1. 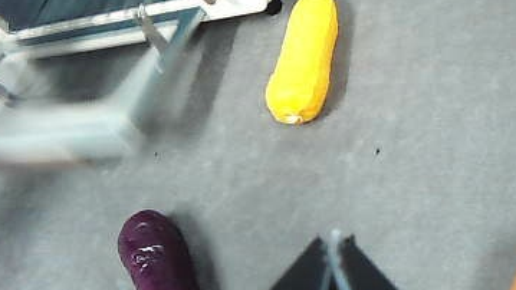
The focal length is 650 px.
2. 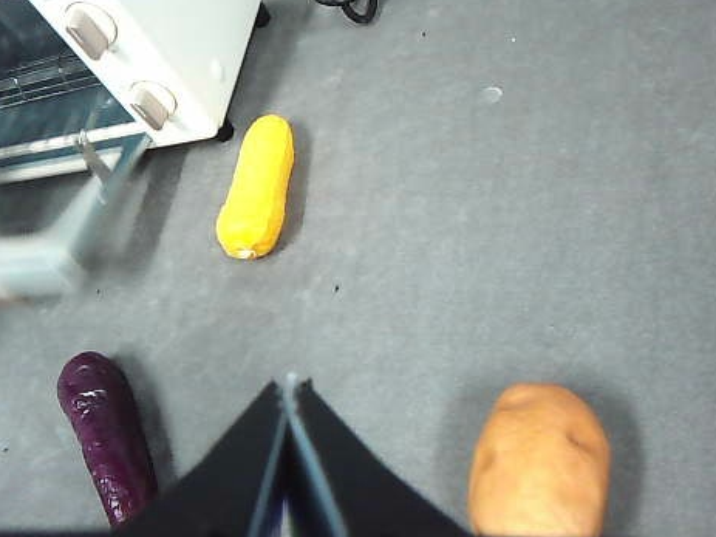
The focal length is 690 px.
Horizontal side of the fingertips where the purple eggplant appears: left
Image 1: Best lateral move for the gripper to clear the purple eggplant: right.
